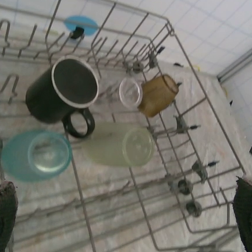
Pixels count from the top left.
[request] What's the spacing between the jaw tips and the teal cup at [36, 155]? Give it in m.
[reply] About 0.22 meters from the teal cup at [36, 155].
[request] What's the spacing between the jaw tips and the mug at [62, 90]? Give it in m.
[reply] About 0.25 meters from the mug at [62, 90].
